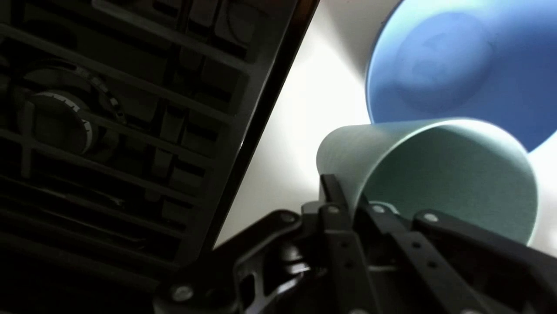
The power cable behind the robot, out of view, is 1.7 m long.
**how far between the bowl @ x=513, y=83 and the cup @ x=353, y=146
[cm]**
22.0 cm

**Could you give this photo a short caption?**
A black robot gripper holds a cup beside a bowl on a pale surface.

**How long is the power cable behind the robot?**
1.7 m

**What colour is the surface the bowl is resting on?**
The surface is white.

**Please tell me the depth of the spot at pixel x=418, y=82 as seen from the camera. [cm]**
31.0 cm

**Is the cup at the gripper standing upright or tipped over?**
Tipped over

